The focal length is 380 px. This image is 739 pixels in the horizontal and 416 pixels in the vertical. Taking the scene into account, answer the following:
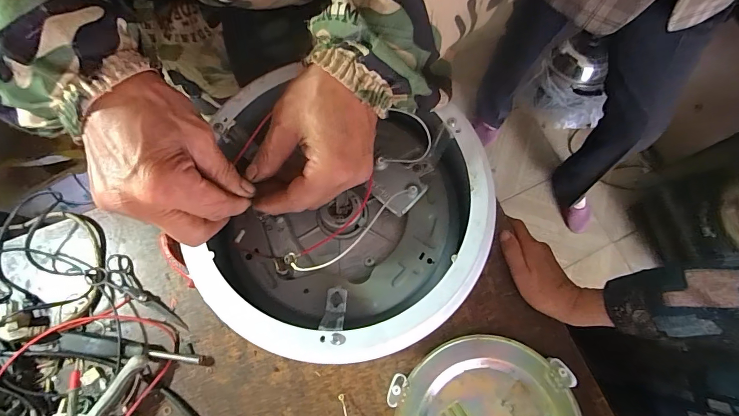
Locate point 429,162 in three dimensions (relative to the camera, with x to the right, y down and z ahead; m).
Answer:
(0.057, -0.042, 0.356)

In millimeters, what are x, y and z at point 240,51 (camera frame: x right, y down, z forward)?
(-117, -142, 345)

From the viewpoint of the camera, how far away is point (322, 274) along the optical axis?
337mm

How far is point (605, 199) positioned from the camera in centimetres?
120.1

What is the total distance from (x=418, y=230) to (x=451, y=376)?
200 millimetres

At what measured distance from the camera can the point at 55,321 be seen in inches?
18.20

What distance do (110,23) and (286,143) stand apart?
0.404 feet

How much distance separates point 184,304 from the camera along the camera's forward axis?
46.4 cm

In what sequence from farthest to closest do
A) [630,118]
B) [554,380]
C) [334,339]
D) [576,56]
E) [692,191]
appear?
[576,56], [692,191], [630,118], [554,380], [334,339]

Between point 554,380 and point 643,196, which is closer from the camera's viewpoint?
point 554,380

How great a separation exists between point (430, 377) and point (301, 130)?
1.056 feet

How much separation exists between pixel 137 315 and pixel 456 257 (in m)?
0.402

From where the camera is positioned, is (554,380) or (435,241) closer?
(435,241)

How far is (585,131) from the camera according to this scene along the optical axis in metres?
1.194

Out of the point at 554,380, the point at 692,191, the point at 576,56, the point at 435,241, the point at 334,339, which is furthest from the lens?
the point at 576,56

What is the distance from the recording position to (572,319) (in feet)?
1.377

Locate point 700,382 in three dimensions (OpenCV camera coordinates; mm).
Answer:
(350, 185, 402)

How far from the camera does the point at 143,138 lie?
224mm

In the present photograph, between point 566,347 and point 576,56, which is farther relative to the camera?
point 576,56

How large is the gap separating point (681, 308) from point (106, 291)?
618 millimetres

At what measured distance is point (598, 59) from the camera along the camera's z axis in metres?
1.097

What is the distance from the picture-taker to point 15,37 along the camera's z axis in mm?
203

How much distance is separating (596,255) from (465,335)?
0.898 m
